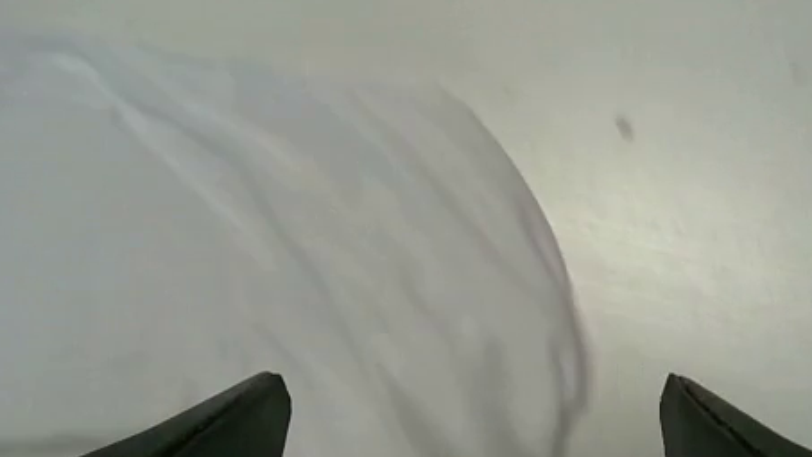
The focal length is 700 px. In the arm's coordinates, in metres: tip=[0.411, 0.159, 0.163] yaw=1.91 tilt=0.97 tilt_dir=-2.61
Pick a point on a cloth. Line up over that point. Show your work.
Cloth: pixel (162, 228)
Going straight down, the gripper lands at: (585, 376)
Error right in the image: about -0.220 m
Error up in the image: about 0.072 m
Image right, in the arm's axes = (cos(yaw), sin(yaw)) = (cos(1.91), sin(1.91)) = (-0.333, 0.943)
Image up, in the arm's axes = (-sin(yaw), cos(yaw)) = (-0.943, -0.333)
Move = error right * image right + error up * image up = -0.220 * (-0.333, 0.943) + 0.072 * (-0.943, -0.333) = (0.005, -0.231) m
Target = tip + move = (0.411, 0.159) + (0.005, -0.231) = (0.416, -0.072) m
Length of the move = sqrt(0.005^2 + (-0.231)^2) = 0.231 m
Lined up already (within 0.02 m)? 0.231 >= 0.02, so no
